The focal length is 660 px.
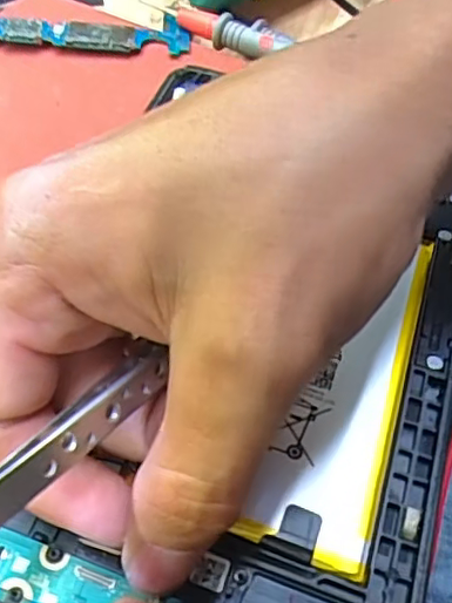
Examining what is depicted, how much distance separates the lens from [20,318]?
0.123 metres

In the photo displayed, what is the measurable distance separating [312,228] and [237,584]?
0.084 metres

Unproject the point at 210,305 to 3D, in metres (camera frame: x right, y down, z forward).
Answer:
(-0.003, 0.001, 0.119)

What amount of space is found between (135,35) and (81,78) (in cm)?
3.6

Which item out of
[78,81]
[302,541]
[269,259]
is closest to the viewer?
[269,259]

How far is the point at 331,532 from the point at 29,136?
0.175m

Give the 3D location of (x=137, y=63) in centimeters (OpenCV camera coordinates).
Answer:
(-3.7, -9.9, 28.0)

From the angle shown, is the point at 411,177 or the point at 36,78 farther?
the point at 36,78

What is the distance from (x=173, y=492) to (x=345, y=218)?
6.0 centimetres

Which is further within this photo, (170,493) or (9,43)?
(9,43)

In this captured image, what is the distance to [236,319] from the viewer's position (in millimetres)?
117

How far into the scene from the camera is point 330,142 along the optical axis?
12.1 cm

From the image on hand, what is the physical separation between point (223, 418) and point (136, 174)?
0.156 ft

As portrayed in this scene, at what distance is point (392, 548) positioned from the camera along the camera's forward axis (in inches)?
6.23

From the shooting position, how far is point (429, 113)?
0.132 m

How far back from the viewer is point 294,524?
15.8cm

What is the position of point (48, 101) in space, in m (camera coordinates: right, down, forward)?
(-0.069, -0.078, 0.257)

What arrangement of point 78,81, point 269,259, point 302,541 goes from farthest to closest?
point 78,81
point 302,541
point 269,259

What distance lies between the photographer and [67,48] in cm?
27.5

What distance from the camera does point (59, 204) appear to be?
11.8 centimetres

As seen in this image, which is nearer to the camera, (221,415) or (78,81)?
(221,415)

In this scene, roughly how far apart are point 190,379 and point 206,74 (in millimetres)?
177

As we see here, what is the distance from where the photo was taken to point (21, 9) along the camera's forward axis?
0.308m
